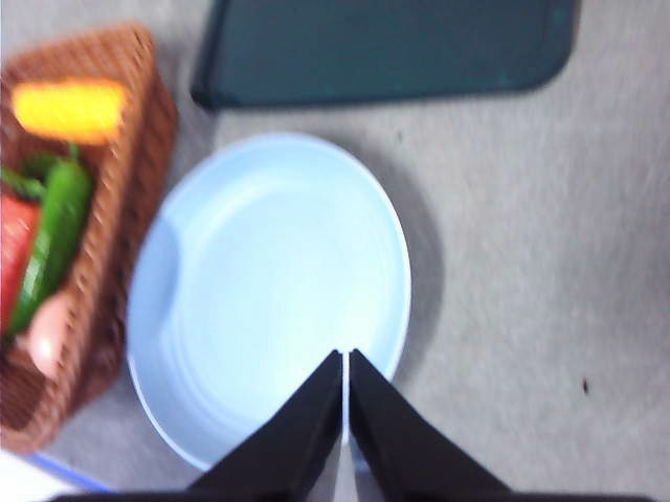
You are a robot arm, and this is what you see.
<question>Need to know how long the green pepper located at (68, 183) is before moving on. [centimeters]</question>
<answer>My estimate is 11 centimeters.</answer>
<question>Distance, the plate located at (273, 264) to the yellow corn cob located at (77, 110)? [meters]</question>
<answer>About 0.20 meters apart.</answer>
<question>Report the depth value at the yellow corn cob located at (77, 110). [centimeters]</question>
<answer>36 centimeters or so.</answer>
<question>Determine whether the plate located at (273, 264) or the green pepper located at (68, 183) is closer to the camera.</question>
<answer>It looks like the plate is nearer.</answer>
